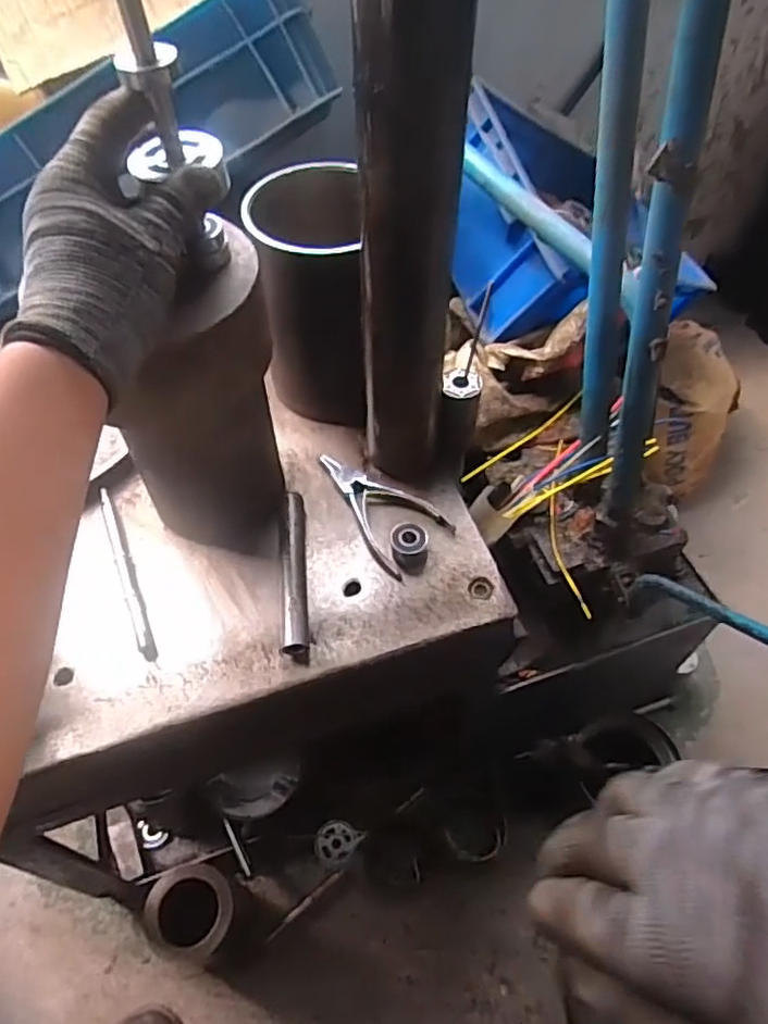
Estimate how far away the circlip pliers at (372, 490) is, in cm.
57.9
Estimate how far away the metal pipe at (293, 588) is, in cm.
53.7
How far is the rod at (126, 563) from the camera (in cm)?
54.3
